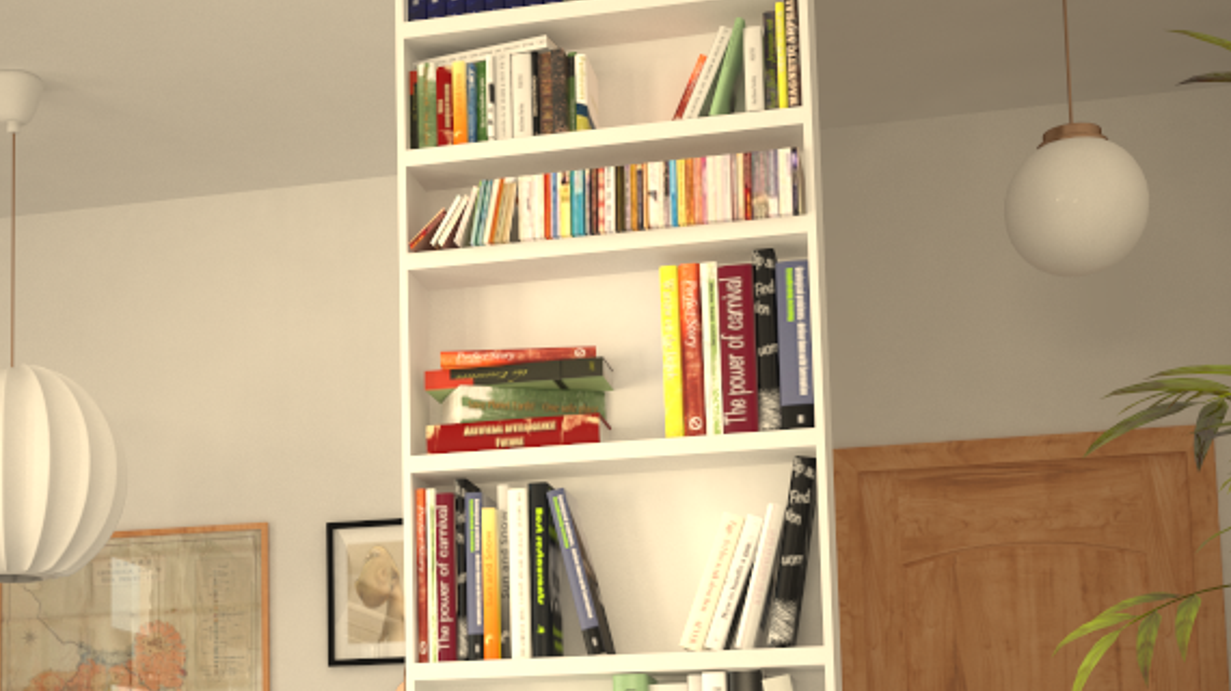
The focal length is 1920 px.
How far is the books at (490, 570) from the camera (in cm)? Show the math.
Opposite edges: (489, 505), (492, 659)
Actual size ≈ 26.8 cm
Apparent size = √((492 - 489)² + (659 - 505)²) = 154 px
Depth = focal length × actual size / apparent size = 1920 × 26.8 / 154 = 334.1 cm
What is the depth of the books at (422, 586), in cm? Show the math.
Opposite edges: (422, 487), (423, 663)
Actual size ≈ 31.0 cm
Apparent size = √((423 - 422)² + (663 - 487)²) = 176 px
Depth = focal length × actual size / apparent size = 1920 × 31.0 / 176 = 338.2 cm
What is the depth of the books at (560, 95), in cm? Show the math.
Opposite edges: (558, 49), (561, 132)
Actual size ≈ 14.6 cm
Apparent size = √((561 - 558)² + (132 - 49)²) = 83 px
Depth = focal length × actual size / apparent size = 1920 × 14.6 / 83 = 337.7 cm
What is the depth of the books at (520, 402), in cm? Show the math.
Opposite edges: (453, 404), (605, 404)
Actual size ≈ 26.6 cm
Apparent size = 605 - 453 = 152 px
Depth = focal length × actual size / apparent size = 1920 × 26.6 / 152 = 336.0 cm
